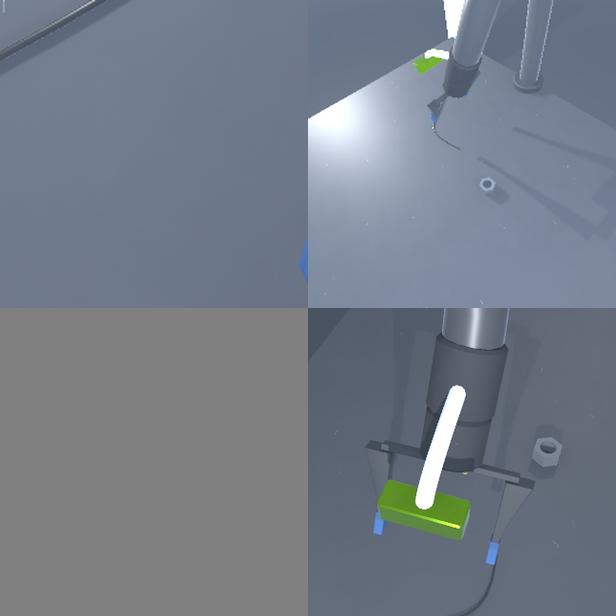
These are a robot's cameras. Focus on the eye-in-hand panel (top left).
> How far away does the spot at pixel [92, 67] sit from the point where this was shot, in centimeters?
The spot at pixel [92, 67] sits 16.5 centimeters from the camera.
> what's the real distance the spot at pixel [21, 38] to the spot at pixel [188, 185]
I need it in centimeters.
The actual distance between the spot at pixel [21, 38] and the spot at pixel [188, 185] is close to 8.2 centimeters.
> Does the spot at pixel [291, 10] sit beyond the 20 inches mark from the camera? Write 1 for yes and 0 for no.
0
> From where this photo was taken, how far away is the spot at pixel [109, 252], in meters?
The spot at pixel [109, 252] lies at roughly 0.180 meters from the camera.
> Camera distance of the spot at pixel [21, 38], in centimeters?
The distance between the lens and the spot at pixel [21, 38] is 15.8 centimeters.
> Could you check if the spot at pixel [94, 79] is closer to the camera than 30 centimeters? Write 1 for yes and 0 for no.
1
